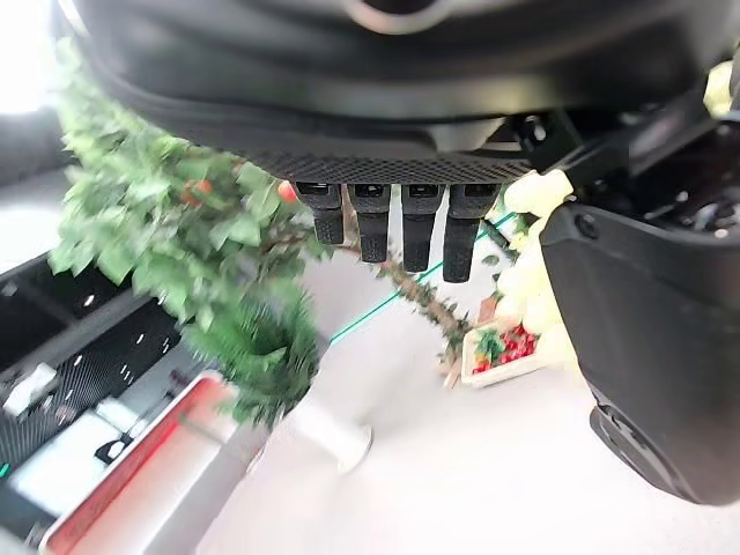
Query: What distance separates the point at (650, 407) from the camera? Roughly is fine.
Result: 7 centimeters.
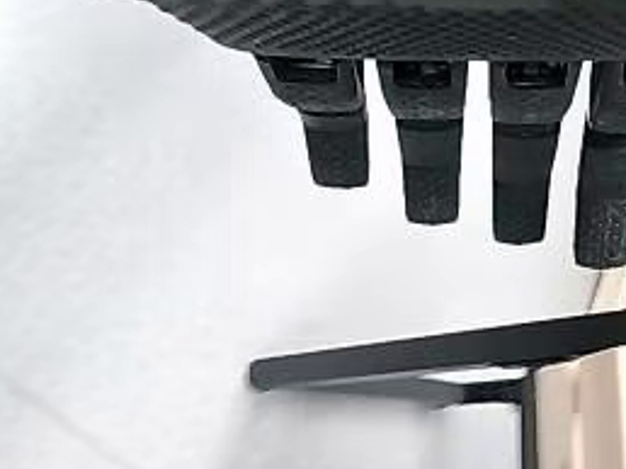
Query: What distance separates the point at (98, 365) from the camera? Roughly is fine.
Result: 60 centimeters.
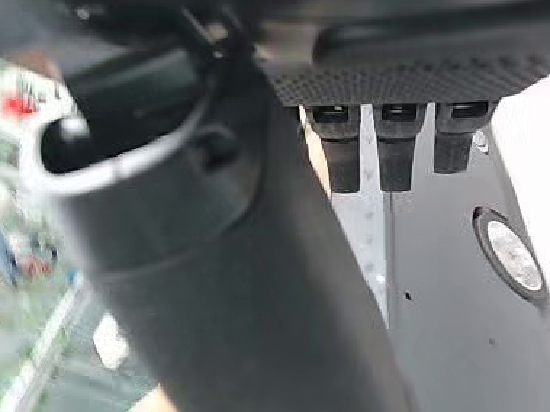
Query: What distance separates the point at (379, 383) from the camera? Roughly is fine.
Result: 8 centimeters.
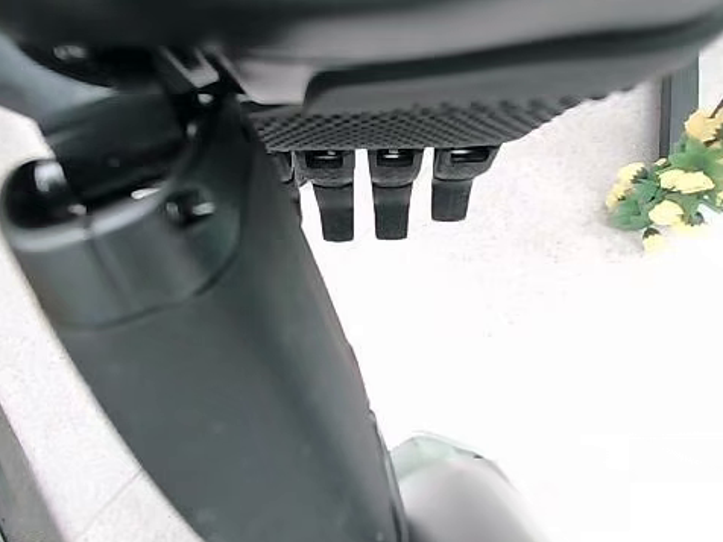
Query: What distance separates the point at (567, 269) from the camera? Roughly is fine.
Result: 46 centimeters.
